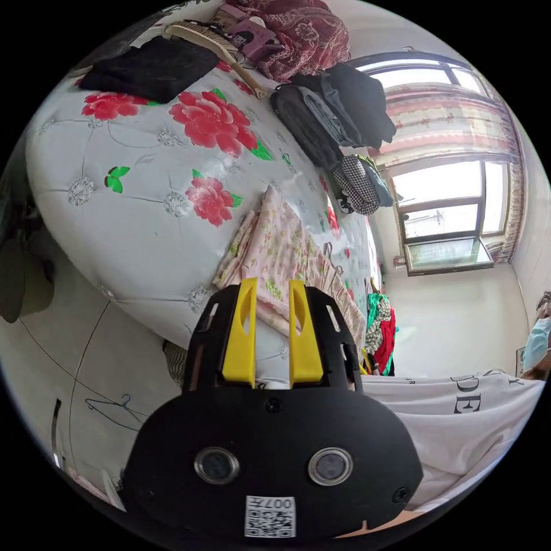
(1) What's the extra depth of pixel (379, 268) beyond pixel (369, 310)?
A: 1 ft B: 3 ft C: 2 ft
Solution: B
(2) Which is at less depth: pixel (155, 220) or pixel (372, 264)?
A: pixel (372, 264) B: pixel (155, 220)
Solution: B
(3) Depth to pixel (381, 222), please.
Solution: 6 ft
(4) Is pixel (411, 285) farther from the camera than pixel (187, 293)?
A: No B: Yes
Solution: B
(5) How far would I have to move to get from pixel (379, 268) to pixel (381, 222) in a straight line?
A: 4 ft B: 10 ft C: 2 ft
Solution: C
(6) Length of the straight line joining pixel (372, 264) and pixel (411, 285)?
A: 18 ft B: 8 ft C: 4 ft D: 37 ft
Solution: C
